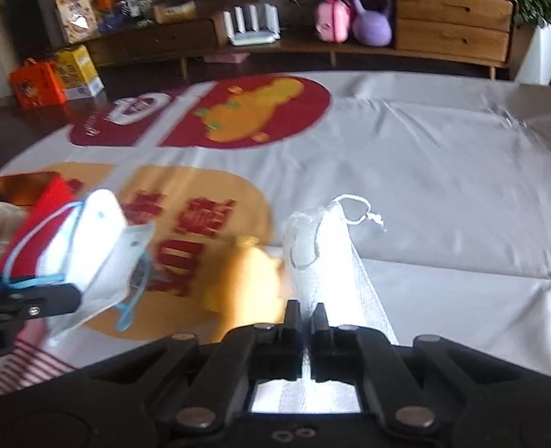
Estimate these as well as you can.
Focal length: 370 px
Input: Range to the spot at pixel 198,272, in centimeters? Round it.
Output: 32
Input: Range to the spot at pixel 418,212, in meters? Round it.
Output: 0.33
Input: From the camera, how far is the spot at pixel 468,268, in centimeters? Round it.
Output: 28
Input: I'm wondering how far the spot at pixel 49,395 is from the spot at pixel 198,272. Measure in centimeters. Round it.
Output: 27
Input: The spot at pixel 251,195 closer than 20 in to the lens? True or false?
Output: true
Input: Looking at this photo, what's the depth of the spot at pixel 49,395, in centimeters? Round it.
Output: 6
